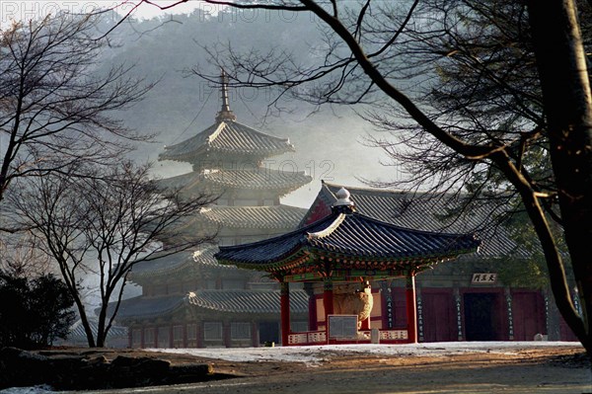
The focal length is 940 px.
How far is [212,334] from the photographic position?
4959 centimetres

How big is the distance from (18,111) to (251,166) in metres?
42.1

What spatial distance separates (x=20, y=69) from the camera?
17656 millimetres

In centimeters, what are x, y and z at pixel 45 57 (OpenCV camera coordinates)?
(-494, -275, 1847)

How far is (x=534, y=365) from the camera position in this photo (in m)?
17.7

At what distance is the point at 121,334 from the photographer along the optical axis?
68.1 m

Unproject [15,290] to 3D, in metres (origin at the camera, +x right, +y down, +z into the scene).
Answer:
(-6.25, 2.09, 20.84)

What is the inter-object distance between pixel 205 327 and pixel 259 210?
31.4 ft

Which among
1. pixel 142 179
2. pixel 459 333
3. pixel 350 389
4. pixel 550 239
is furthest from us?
pixel 459 333

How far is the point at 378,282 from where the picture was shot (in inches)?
1578

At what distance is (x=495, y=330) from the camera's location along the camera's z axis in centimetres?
4197

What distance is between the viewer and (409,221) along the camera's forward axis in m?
41.7

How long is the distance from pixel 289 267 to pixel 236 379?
35.9ft

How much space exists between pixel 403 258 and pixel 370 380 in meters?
11.1

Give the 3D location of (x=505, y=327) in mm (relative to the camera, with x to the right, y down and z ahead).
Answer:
(9221, 5728, 41156)

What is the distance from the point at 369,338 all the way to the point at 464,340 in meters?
16.8

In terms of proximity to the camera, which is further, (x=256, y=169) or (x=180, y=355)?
(x=256, y=169)

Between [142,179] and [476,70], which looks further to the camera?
[142,179]

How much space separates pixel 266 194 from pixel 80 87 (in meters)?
40.2

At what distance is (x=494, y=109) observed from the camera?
16844mm

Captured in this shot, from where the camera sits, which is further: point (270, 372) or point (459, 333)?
point (459, 333)

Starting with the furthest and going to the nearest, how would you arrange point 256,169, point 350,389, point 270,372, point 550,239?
point 256,169, point 270,372, point 350,389, point 550,239

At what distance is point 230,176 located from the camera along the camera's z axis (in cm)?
5684
